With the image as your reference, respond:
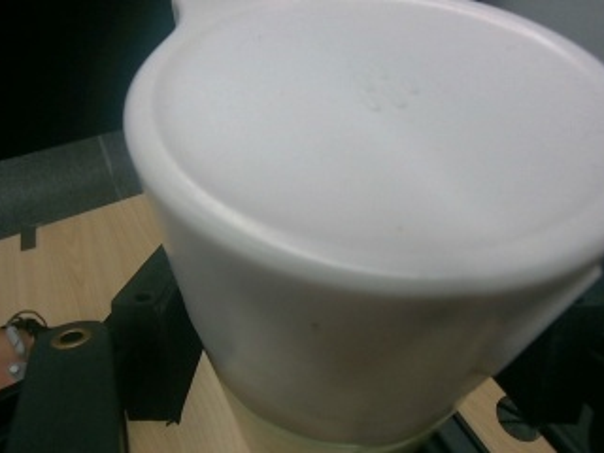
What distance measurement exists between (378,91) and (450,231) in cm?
2.7

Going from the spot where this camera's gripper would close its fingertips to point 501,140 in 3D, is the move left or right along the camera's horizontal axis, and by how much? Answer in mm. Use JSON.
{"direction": "right", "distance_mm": 19}

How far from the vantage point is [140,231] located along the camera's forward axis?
0.583m

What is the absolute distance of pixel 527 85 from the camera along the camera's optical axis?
6.3 centimetres

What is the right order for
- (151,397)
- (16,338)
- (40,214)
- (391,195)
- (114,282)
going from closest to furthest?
(391,195) < (151,397) < (16,338) < (114,282) < (40,214)

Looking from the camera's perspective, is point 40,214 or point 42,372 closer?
point 42,372

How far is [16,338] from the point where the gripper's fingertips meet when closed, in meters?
0.396

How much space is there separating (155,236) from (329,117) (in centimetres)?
55.9

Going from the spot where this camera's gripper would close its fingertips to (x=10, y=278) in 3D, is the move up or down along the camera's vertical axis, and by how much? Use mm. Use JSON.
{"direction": "down", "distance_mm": 61}

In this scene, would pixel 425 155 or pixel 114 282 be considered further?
pixel 114 282

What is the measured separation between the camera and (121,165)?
5.273 ft

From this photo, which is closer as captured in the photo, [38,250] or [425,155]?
[425,155]

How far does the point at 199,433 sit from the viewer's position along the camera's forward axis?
0.407 metres

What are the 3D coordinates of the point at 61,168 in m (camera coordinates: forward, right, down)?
(1.586, -0.938, -0.225)

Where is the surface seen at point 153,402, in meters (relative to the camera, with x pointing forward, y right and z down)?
(0.079, -0.029, 0.034)

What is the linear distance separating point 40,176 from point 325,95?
1803 millimetres

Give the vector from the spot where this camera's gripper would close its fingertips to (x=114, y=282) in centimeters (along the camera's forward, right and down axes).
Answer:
(41.0, -24.9, 6.5)

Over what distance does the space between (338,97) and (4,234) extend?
163.2 cm

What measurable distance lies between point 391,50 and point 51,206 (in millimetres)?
1649

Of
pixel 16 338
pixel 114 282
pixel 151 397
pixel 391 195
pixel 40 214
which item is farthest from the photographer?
pixel 40 214

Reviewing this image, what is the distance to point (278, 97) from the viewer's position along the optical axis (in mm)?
61

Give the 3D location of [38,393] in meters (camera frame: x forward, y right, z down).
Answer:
(0.059, -0.038, 0.024)

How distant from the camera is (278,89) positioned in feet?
0.205

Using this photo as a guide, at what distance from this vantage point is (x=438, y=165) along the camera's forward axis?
55 mm

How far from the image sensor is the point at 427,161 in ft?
0.181

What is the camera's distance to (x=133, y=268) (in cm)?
53.9

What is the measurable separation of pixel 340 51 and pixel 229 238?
4.0cm
